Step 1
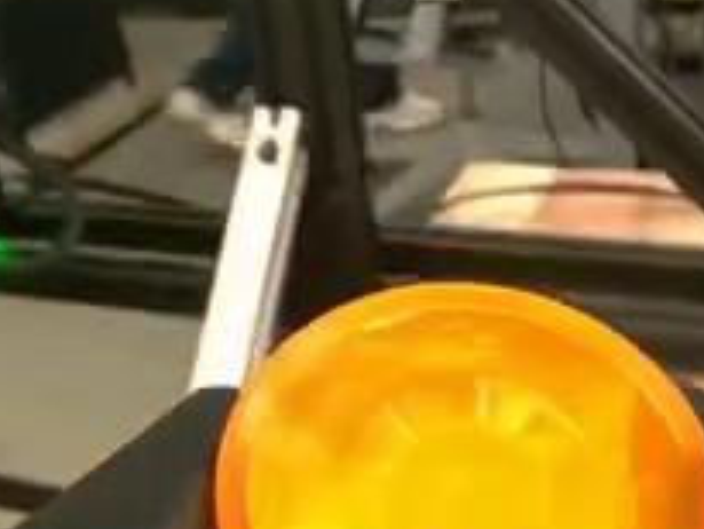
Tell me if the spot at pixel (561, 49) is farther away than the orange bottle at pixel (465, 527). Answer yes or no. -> yes
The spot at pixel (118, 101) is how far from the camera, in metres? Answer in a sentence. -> The image puts the spot at pixel (118, 101) at a depth of 3.627 m.
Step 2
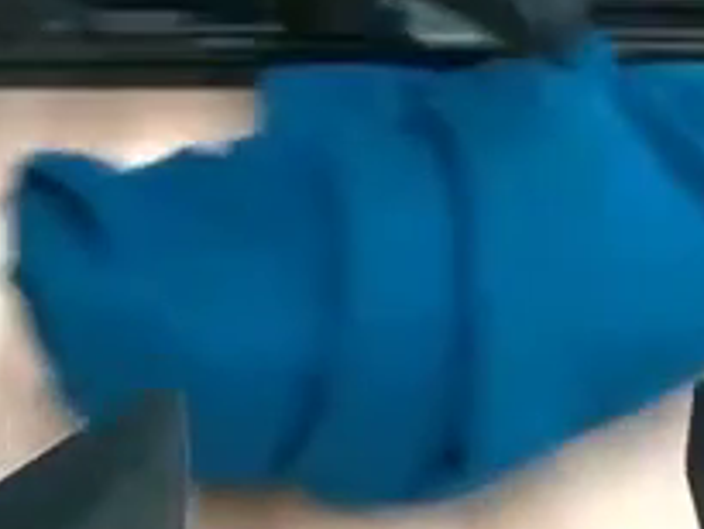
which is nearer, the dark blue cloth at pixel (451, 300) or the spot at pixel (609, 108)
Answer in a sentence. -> Of the dark blue cloth at pixel (451, 300) and the spot at pixel (609, 108), nearest the camera position is the dark blue cloth at pixel (451, 300).
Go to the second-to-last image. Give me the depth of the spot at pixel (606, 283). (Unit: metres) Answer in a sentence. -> Seen from the camera, the spot at pixel (606, 283) lies at a depth of 0.486 m.
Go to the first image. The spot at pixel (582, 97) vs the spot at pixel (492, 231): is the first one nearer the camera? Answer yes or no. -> yes
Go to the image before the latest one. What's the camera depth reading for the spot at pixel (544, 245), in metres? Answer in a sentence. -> Measured from the camera, the spot at pixel (544, 245) is 0.513 m away.
